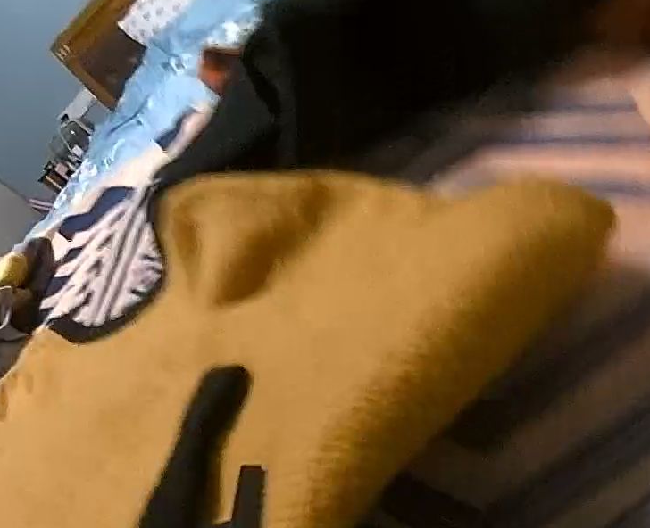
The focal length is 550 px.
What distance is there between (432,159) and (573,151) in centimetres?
7.2

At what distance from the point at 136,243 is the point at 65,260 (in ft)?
0.641

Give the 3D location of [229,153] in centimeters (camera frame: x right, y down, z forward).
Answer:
(-5.1, -6.1, 29.6)

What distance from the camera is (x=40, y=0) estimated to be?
208.0cm

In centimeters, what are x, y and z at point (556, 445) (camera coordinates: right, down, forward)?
(6.3, 4.7, 13.3)

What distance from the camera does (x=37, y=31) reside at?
219.5cm

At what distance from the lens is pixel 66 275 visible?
21.08 inches

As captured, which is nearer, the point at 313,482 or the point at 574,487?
the point at 313,482

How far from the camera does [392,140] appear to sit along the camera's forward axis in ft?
0.910

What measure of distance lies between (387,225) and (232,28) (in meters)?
1.164

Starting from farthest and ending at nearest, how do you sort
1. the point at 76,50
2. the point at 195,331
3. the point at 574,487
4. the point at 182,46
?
the point at 76,50
the point at 182,46
the point at 195,331
the point at 574,487

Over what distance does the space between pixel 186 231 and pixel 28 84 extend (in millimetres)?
2706

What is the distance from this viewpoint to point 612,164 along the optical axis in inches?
7.34

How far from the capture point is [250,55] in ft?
1.038

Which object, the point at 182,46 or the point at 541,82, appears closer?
the point at 541,82

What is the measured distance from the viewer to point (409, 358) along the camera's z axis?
0.119 metres

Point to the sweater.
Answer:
(312, 340)

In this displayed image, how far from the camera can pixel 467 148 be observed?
246mm
